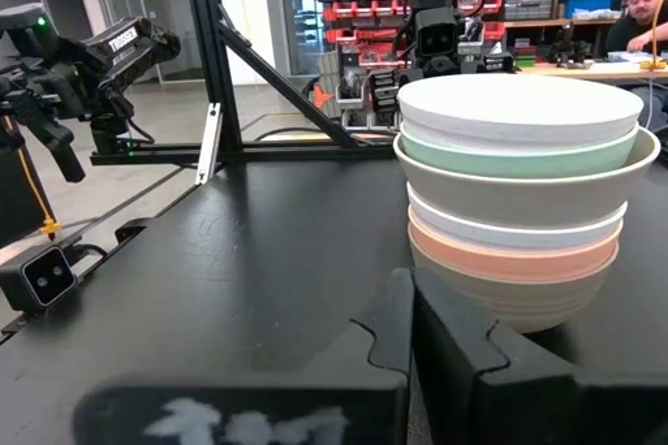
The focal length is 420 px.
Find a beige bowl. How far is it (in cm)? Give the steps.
Pixel: (529, 203)
Opposite edges: (410, 184), (642, 178)
Apparent size = √((642 − 410)² + (184 − 178)²) = 232 px
Real size ≈ 13.5 cm
Depth = focal length × real size ÷ apparent size = 420 × 13.5 ÷ 232 = 24.4 cm
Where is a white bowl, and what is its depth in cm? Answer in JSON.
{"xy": [538, 100], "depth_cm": 29.1}
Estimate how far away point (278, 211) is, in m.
0.564
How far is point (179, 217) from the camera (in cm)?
55.7
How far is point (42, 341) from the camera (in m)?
0.345
